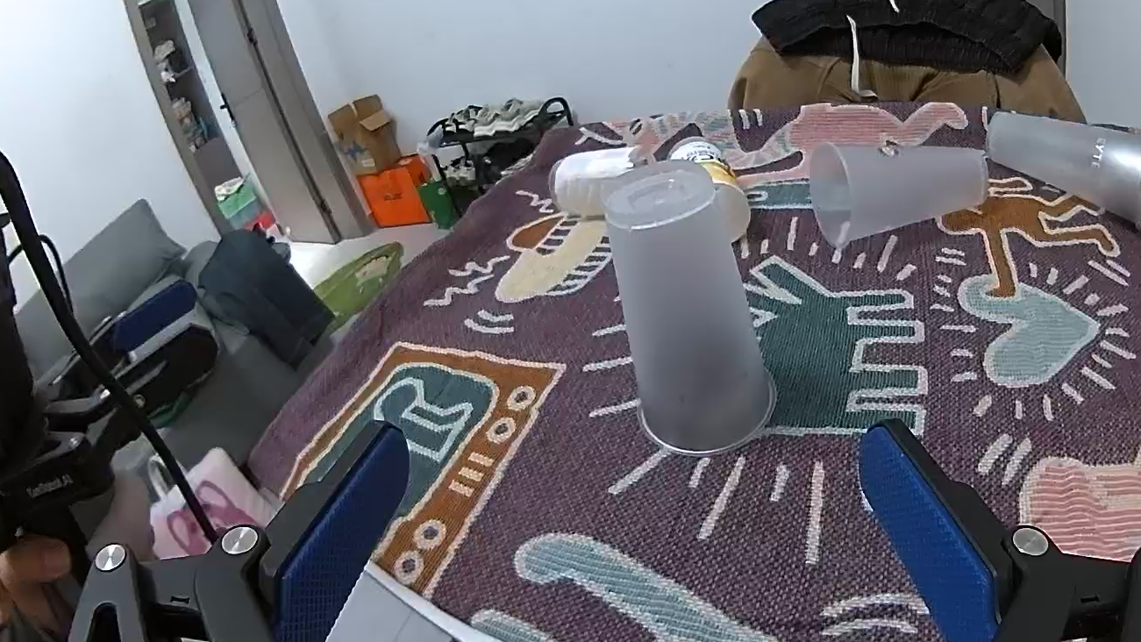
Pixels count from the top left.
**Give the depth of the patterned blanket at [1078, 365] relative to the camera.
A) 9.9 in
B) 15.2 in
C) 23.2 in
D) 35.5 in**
A

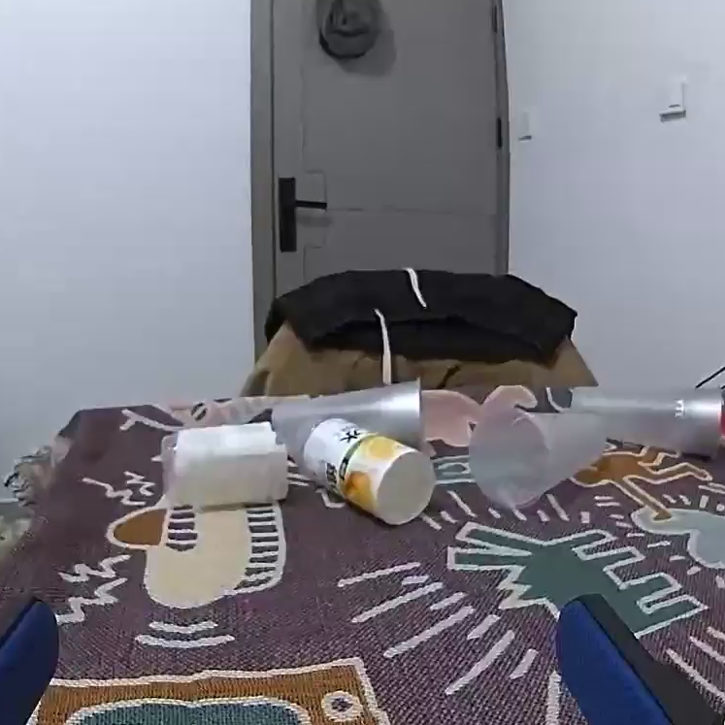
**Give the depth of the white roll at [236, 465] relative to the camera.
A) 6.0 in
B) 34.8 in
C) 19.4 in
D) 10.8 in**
C

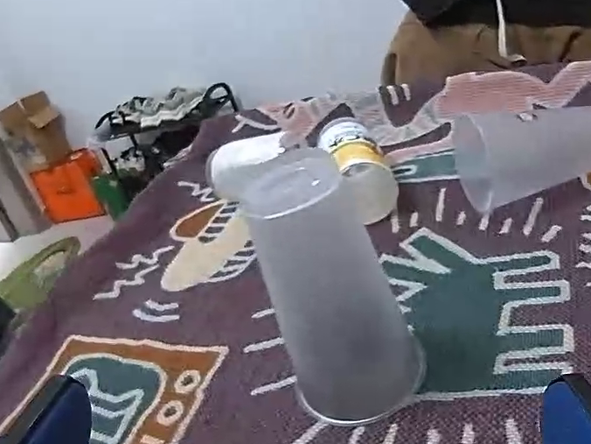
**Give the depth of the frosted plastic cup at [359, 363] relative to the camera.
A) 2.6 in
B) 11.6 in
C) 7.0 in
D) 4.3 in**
B

